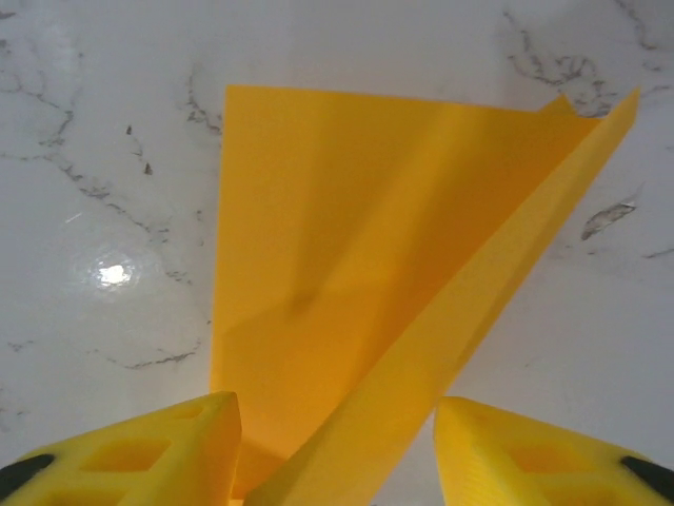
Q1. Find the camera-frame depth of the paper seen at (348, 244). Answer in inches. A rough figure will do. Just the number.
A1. 4

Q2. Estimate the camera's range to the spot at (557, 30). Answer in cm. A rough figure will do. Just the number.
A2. 10

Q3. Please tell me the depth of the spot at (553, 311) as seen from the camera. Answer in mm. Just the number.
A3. 108

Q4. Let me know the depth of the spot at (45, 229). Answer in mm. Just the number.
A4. 105

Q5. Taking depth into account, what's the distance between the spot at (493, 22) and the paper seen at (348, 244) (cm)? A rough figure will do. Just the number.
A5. 6

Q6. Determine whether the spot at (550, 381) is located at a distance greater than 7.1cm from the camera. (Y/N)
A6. Y.

